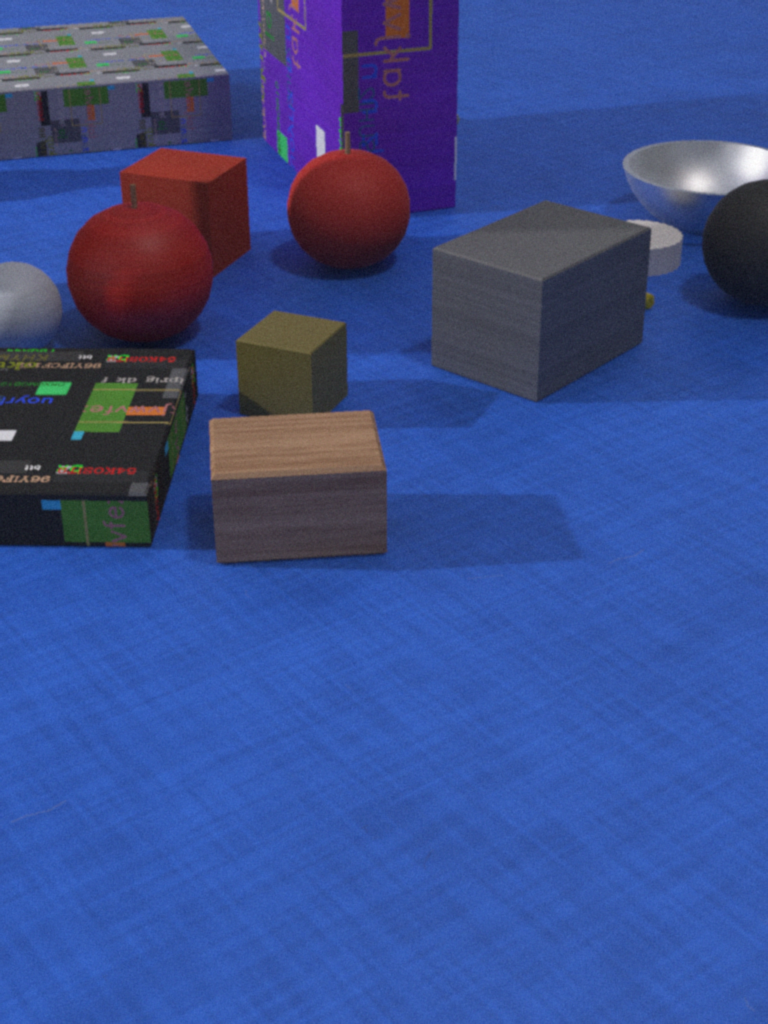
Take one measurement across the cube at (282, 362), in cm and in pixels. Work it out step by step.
Physical span ≈ 4.5 cm
Edges: (237, 364), (346, 361)
Span in pixels = √((346 - 237)² + (364 - 361)²) = 109 px
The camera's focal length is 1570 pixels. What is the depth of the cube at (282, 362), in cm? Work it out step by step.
Distance = focal length · physical span / span in pixels = 1570 · 4.5 / 109 = 64.8 cm
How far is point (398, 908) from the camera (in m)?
0.391
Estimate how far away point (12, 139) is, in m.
0.915
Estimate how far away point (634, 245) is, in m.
0.655
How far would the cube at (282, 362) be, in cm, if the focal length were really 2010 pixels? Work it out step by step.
Distance = focal length · physical span / span in pixels = 2010 · 4.5 / 109 = 83.0 cm
